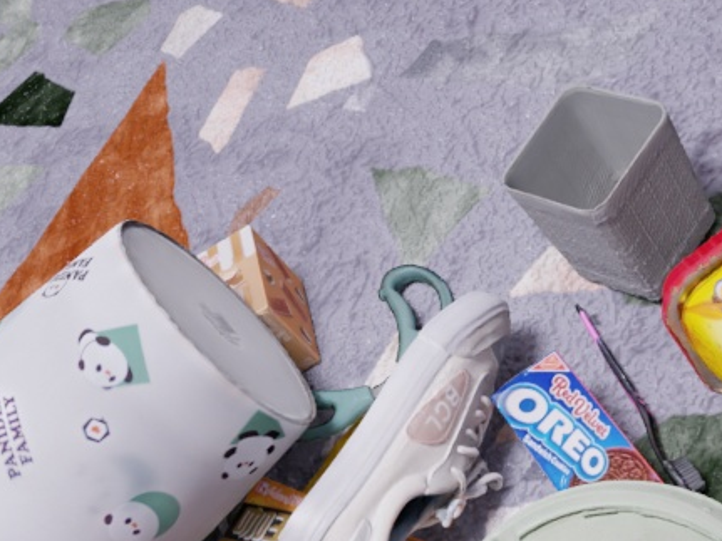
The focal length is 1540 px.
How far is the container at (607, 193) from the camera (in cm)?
101.9
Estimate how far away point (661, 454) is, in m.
0.989
